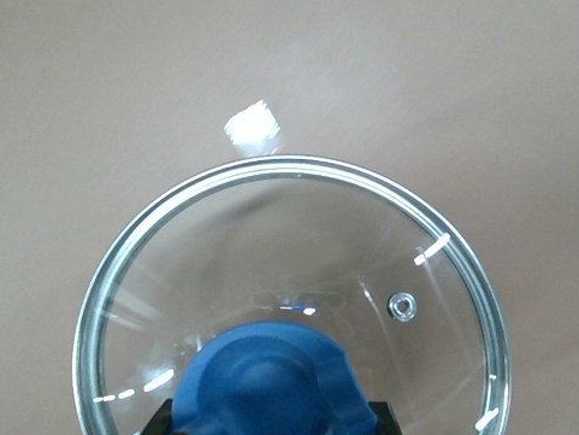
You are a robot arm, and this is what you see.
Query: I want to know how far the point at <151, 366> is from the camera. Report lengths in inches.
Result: 10.9 inches.
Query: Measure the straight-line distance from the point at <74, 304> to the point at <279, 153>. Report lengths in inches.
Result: 6.4 inches.
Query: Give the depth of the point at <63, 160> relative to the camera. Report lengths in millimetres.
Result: 289 millimetres.
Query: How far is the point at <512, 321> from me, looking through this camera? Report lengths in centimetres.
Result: 29.4 centimetres.
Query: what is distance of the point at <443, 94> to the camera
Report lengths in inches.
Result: 11.1 inches.
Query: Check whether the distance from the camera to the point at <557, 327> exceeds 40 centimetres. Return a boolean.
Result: False
